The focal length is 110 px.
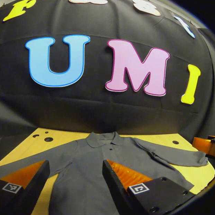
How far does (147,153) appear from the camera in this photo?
1.607 feet

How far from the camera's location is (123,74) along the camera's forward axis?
53.6cm

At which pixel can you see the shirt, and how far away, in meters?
[91,172], 0.348 meters

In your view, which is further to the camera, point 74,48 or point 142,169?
point 74,48

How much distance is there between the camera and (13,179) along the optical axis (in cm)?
5.9

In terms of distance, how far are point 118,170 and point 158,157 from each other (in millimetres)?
423

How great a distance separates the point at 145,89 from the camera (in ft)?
1.901

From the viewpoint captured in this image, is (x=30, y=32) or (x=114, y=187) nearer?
(x=114, y=187)

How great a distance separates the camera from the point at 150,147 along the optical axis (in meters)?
0.517

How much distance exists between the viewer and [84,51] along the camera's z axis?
0.466 meters

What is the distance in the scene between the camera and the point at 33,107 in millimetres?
556

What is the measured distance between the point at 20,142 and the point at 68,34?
865 mm

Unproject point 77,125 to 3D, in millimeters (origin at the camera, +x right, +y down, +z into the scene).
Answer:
(-185, 129, 660)

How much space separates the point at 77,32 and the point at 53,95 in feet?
1.333

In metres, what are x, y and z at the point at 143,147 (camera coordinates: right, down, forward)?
(0.198, 0.224, 0.526)

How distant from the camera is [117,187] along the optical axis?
0.273 ft

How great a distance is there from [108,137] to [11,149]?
0.708m

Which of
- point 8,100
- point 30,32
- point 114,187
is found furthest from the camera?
point 8,100
